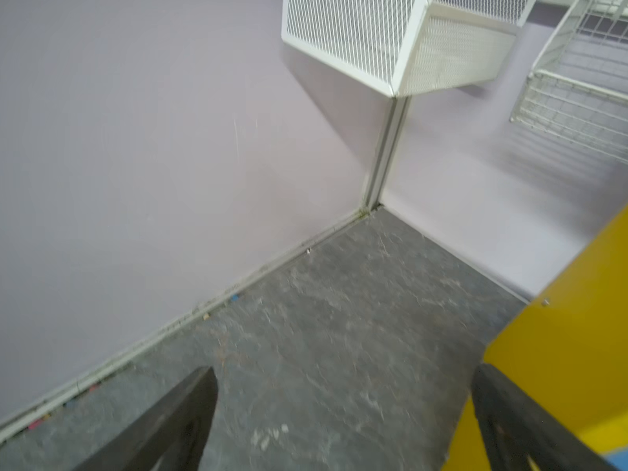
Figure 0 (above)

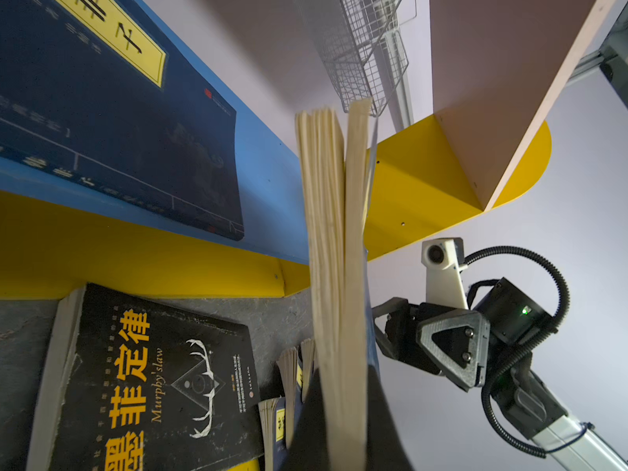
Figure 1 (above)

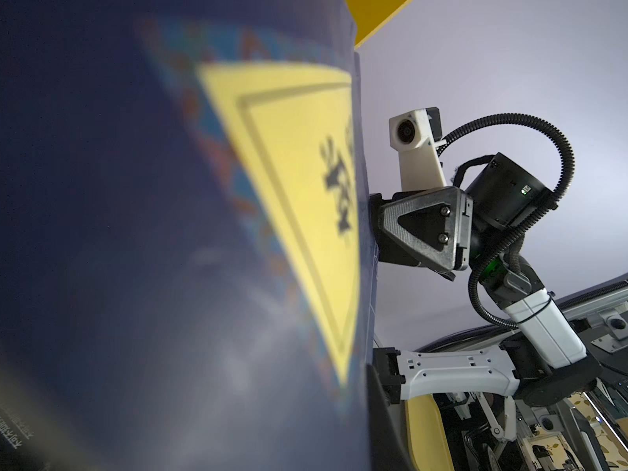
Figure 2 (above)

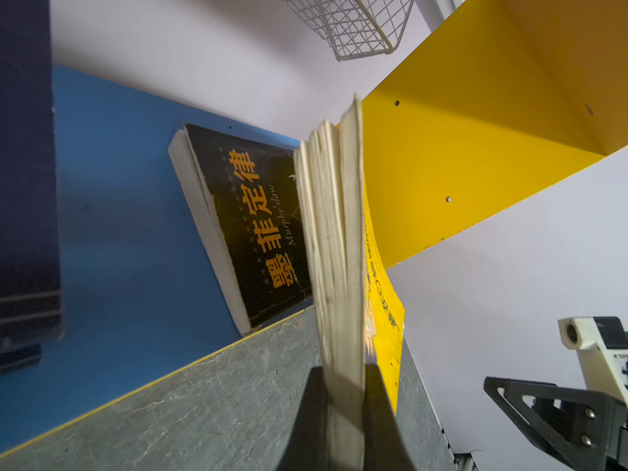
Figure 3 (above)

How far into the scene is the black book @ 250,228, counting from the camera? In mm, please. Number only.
217
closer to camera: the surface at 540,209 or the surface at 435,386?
surface at 540,209
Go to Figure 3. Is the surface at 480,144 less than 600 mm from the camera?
Yes.
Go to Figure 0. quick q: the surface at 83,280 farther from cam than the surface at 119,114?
Yes.
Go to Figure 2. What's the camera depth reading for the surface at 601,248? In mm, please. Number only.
583
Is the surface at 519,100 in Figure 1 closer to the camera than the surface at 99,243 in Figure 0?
Yes.
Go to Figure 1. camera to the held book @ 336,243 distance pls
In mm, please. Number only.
75
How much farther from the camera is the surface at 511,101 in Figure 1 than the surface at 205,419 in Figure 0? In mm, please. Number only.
118
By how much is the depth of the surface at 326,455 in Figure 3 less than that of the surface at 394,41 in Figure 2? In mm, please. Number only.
493
